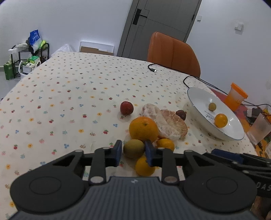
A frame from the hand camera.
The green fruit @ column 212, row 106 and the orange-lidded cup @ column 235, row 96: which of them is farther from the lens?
the orange-lidded cup

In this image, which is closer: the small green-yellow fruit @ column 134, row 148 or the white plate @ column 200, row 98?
the small green-yellow fruit

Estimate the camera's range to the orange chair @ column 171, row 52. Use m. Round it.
~0.67m

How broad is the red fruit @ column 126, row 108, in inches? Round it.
~1in

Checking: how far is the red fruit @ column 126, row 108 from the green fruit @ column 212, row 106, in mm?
~273mm

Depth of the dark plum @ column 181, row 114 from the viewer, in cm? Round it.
~24cm

